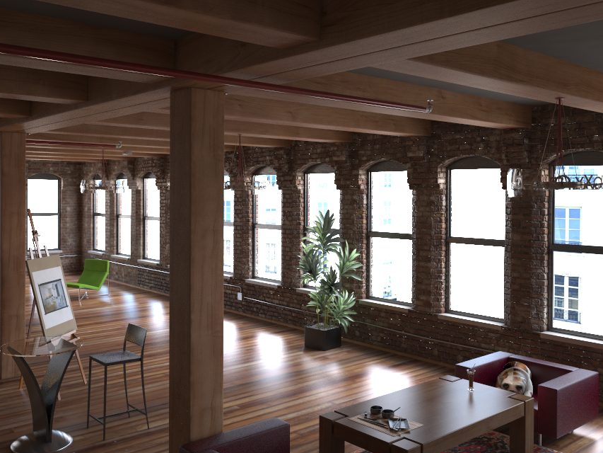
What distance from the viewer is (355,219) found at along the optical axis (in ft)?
32.1

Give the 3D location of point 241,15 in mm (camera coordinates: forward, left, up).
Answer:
(2841, 277, 973)

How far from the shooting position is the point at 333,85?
529 cm

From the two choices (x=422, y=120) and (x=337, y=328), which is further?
(x=337, y=328)

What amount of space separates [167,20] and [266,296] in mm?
8972

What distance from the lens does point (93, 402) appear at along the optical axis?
23.0 feet

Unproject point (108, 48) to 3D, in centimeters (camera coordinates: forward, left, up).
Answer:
(394, 124, 114)

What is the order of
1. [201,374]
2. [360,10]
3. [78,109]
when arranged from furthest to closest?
[78,109]
[201,374]
[360,10]

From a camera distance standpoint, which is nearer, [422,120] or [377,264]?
[422,120]

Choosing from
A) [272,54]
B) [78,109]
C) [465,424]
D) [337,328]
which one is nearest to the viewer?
[272,54]

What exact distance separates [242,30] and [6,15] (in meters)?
1.54

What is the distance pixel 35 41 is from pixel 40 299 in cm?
420

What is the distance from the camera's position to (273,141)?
10.5 meters

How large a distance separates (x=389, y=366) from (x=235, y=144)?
4223 mm

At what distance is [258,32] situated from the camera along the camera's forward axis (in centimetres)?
303

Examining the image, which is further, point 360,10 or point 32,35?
point 32,35

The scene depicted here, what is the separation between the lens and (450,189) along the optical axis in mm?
8674

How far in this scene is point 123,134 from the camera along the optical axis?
343 inches

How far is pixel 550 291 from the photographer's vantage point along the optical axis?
764 centimetres

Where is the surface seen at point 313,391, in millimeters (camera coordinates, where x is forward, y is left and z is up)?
(7475, -139, -1938)

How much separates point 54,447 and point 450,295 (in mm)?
5350

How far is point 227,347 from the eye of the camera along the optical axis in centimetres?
950

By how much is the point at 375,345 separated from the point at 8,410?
16.7ft
